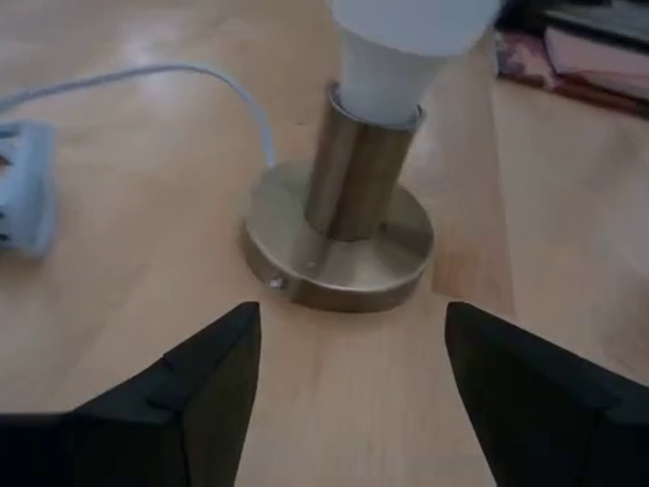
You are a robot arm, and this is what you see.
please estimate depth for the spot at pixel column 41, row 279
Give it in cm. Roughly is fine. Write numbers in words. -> nineteen centimetres
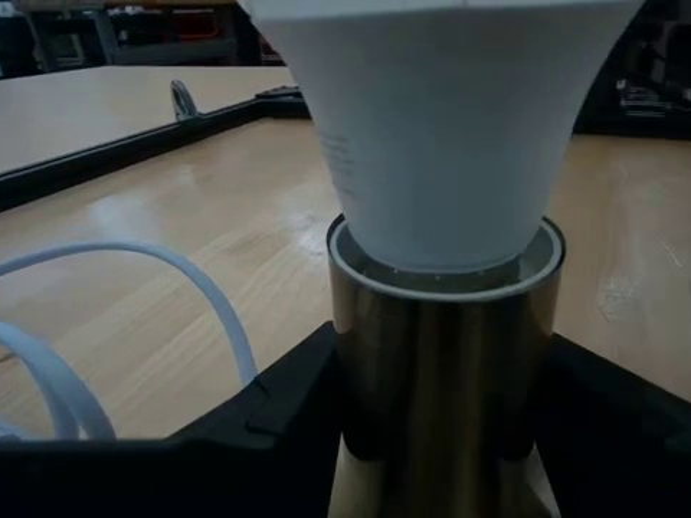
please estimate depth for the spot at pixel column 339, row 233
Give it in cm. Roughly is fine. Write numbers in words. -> eight centimetres
